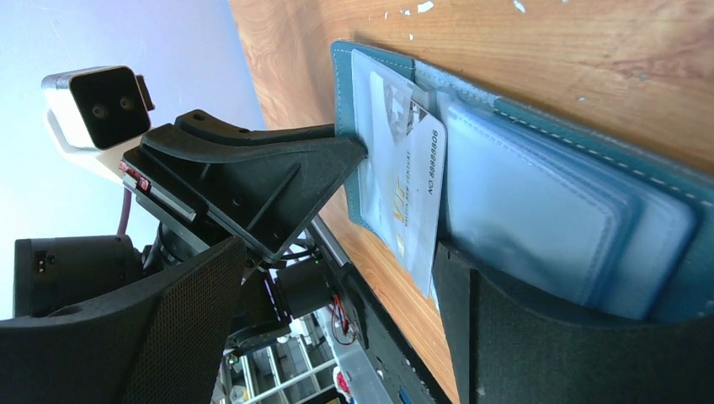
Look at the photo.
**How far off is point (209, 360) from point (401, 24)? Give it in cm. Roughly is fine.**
13 centimeters

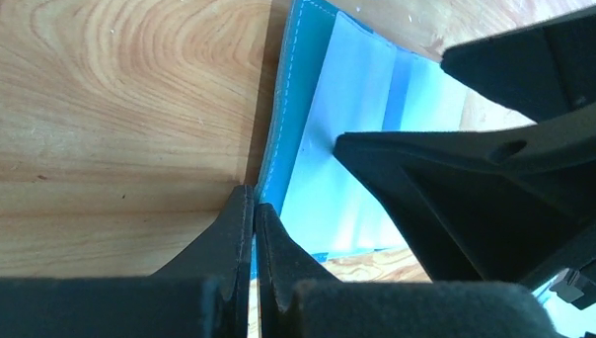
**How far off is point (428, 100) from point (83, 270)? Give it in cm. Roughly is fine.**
19 centimeters

